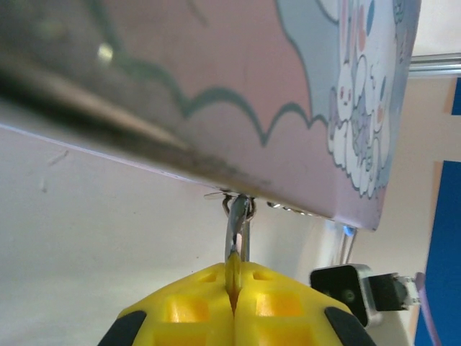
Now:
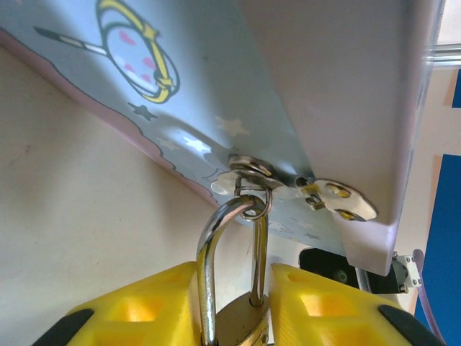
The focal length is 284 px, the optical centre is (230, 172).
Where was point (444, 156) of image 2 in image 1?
[445, 162]
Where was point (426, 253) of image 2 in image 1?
[429, 259]
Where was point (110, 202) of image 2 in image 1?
[128, 199]
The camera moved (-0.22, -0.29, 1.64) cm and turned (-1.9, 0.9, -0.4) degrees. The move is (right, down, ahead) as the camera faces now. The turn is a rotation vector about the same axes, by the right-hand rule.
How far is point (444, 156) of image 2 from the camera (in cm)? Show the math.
Match in image 1: (445, 162)
Lens distortion: small
Without the rotation = (445, 162) rotated by (1.9, -0.9, 0.4) degrees = (438, 154)
Parallax in x = 438 - 444 = -6 px, too small to triangulate
Depth ≈ 60.1 cm
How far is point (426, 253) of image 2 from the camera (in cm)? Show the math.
Match in image 1: (429, 259)
Lens distortion: small
Without the rotation = (429, 259) rotated by (1.9, -0.9, 0.4) degrees = (420, 249)
Parallax in x = 420 - 426 = -6 px, too small to triangulate
Depth ≈ 55.7 cm
